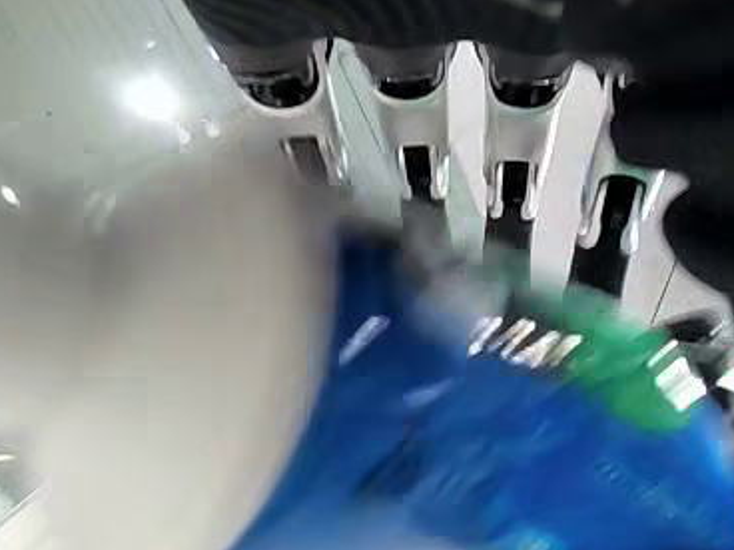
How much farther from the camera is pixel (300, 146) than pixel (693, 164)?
around 7.5 centimetres

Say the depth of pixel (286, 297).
around 12.6 centimetres

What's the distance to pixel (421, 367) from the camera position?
around 13.1 centimetres

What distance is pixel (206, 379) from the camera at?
around 12.2 centimetres

